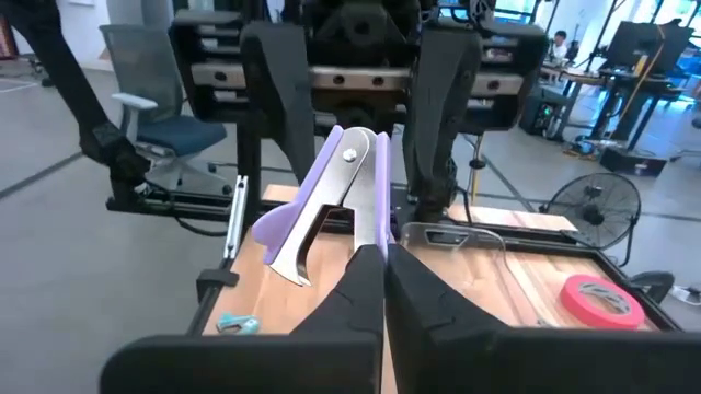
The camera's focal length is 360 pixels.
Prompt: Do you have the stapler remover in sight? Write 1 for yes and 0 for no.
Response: 1

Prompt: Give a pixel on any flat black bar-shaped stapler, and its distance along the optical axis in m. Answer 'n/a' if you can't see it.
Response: n/a

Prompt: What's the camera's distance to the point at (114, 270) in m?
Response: 1.74 metres

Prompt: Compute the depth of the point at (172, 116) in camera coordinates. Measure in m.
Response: 2.30 metres

